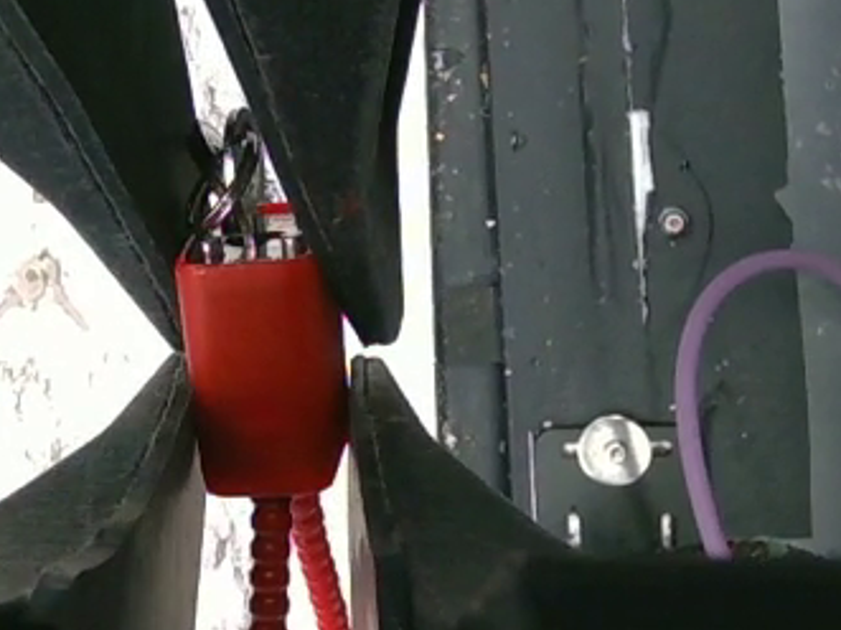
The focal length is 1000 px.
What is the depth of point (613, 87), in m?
0.43
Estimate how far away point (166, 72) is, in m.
0.12
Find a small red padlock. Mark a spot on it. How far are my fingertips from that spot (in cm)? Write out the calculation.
Where the fingertips would meet: at (281, 381), depth ≈ 14.9 cm
Small red padlock: at (262, 339), depth ≈ 11.8 cm
Ahead = object depth − fingertip depth = 11.8 − 14.9 = -3.1 cm
Right of the fingertips ≈ -0.1 cm
Down from the fingertips ≈ -0.9 cm
Distance = √(ahead² + right² + down²) = √((-3.1)² + (-0.1)² + (-0.9)²) = 3.2 cm
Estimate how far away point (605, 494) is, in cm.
42.6
